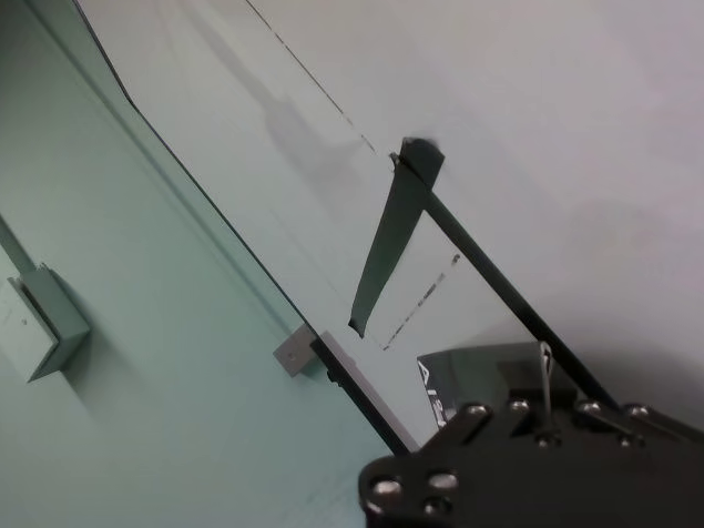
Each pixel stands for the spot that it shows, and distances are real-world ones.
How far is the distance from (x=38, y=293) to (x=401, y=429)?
60.33 inches

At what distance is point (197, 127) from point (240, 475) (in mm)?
1491

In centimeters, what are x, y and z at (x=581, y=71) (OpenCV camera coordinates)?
(4.1, -3.5, 12.2)

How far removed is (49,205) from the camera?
1989 mm

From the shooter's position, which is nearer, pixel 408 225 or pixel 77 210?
pixel 408 225

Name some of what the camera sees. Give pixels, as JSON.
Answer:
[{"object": "poster", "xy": [486, 375]}]

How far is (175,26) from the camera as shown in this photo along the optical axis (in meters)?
0.375

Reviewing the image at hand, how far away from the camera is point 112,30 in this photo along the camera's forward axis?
605 mm

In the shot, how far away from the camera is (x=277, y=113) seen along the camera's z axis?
1.032ft

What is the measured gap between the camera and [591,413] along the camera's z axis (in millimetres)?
134

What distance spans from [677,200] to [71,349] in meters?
2.152

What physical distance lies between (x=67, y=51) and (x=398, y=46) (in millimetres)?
1896

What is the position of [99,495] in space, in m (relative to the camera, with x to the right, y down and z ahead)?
(-0.805, 0.737, 2.162)

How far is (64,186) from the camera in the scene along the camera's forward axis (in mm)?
1942

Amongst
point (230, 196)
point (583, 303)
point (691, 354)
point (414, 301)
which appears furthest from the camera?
point (230, 196)

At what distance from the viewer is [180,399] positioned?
1912 mm

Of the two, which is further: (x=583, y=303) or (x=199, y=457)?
(x=199, y=457)

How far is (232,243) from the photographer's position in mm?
1727
